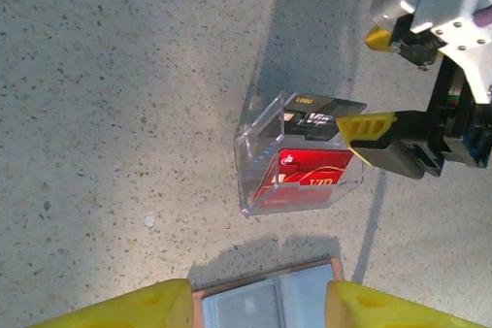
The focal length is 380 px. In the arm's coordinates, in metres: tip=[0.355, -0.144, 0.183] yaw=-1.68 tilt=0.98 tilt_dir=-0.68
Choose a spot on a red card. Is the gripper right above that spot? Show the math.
Red card: pixel (311, 173)
Going straight down, the gripper lands at: (78, 284)
Offset right in the image ≈ 0.160 m
Offset up in the image ≈ 0.089 m
Image right, in the arm's axes = (cos(yaw), sin(yaw)) = (cos(-1.68), sin(-1.68)) = (-0.109, -0.994)
Image up, in the arm's axes = (-sin(yaw), cos(yaw)) = (0.994, -0.109)
Move = offset right * image right + offset up * image up = 0.160 * (-0.109, -0.994) + 0.089 * (0.994, -0.109) = (0.071, -0.169) m
Target = tip + move = (0.355, -0.144) + (0.071, -0.169) = (0.426, -0.313) m
Length of the move = sqrt(0.071^2 + (-0.169)^2) = 0.183 m
Lined up (within 0.02 m)? 0.183 >= 0.02, so no
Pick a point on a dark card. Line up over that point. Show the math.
Dark card: pixel (316, 114)
Going straight down, the gripper lands at: (78, 284)
Offset right in the image ≈ 0.150 m
Offset up in the image ≈ 0.132 m
Image right, in the arm's axes = (cos(yaw), sin(yaw)) = (cos(-1.68), sin(-1.68)) = (-0.109, -0.994)
Image up, in the arm's axes = (-sin(yaw), cos(yaw)) = (0.994, -0.109)
Move = offset right * image right + offset up * image up = 0.150 * (-0.109, -0.994) + 0.132 * (0.994, -0.109) = (0.115, -0.163) m
Target = tip + move = (0.355, -0.144) + (0.115, -0.163) = (0.470, -0.307) m
Length of the move = sqrt(0.115^2 + (-0.163)^2) = 0.199 m
Lined up before the move (within 0.02 m)? 0.199 >= 0.02, so no
